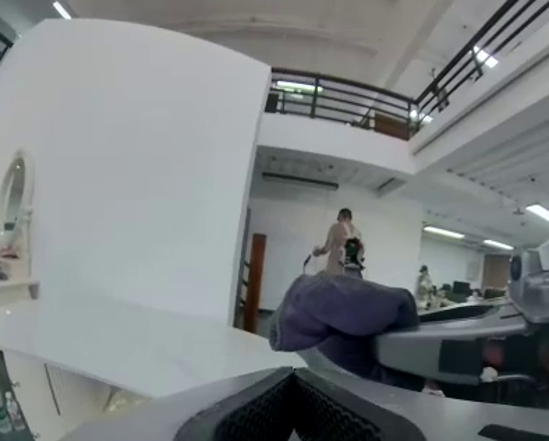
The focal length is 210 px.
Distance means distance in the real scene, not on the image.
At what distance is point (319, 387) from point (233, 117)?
1070mm

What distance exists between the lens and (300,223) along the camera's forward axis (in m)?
3.646

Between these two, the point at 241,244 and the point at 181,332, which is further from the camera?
the point at 241,244

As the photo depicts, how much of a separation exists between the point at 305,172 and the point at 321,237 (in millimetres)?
1148

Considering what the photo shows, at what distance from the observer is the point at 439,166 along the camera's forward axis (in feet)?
6.859

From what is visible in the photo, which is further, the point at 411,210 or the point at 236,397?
the point at 411,210

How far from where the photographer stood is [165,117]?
0.977 metres

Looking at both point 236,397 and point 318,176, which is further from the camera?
point 318,176

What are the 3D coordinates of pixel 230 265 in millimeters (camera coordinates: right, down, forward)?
(-185, 185, 859)

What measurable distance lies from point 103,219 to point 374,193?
153.73 inches

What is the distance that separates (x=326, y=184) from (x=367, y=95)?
1454 mm

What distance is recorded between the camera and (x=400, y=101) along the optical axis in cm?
276.7

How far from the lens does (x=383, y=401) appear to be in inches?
2.19

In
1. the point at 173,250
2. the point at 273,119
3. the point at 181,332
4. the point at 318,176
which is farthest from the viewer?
the point at 318,176

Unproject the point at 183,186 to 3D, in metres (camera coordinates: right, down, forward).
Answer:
(-0.402, -0.159, 0.918)

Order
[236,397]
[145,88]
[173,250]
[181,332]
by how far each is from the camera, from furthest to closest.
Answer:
[145,88]
[173,250]
[181,332]
[236,397]

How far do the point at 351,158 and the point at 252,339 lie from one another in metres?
2.410

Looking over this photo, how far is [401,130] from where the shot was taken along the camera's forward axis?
2.706 meters

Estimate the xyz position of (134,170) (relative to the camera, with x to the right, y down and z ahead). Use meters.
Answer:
(-0.669, -0.259, 0.940)

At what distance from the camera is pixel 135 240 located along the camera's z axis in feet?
2.910

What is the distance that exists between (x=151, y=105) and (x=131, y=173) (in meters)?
0.375

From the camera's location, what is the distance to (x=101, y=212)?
3.007 feet

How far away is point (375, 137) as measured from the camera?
99.99 inches
